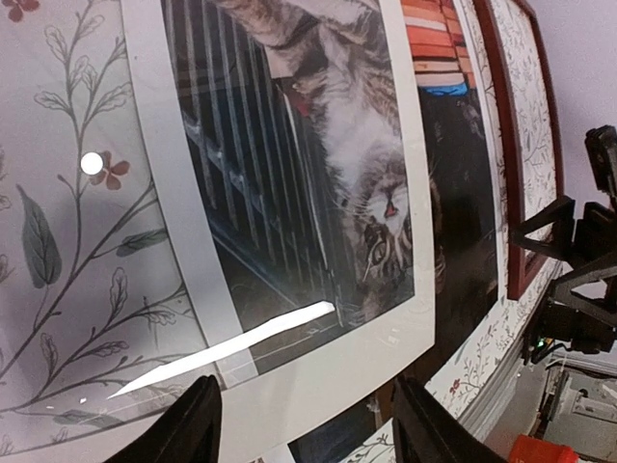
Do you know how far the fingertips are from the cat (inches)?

6.3

